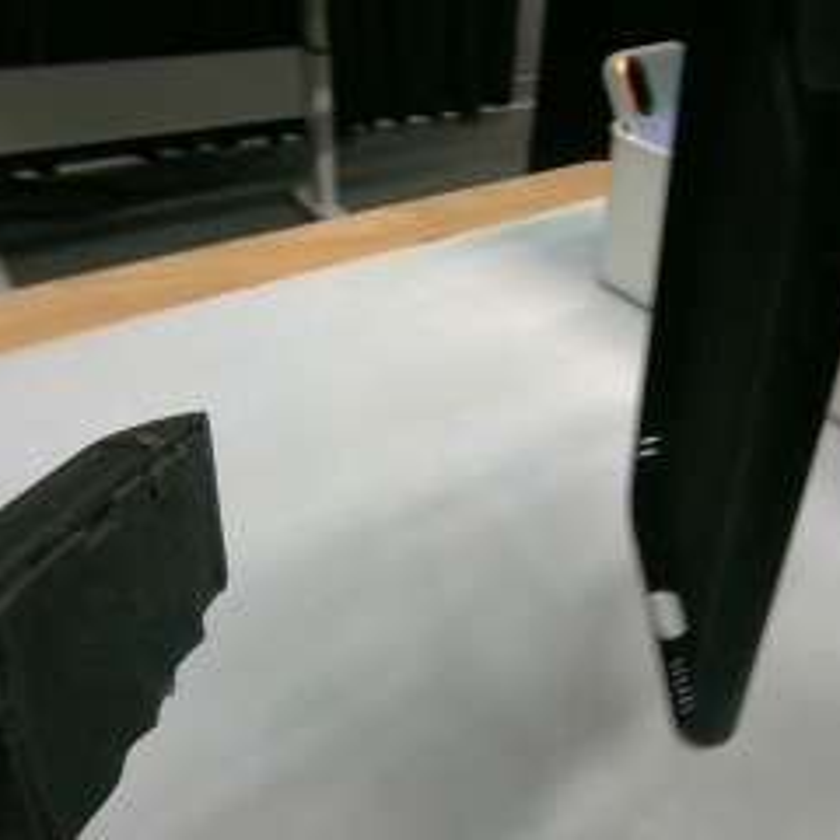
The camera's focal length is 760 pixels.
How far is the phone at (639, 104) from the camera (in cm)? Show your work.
Actual span ≈ 4.5 cm
Edge pixels: (636, 135), (645, 48)
Span in pixels = sqrt((645 - 636)^2 + (135 - 48)^2) = 87 px
Distance = focal length * actual span / span in pixels = 760 * 4.5 / 87 = 39.3 cm
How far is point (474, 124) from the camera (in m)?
2.636
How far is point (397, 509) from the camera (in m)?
0.309
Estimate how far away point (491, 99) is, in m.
2.660
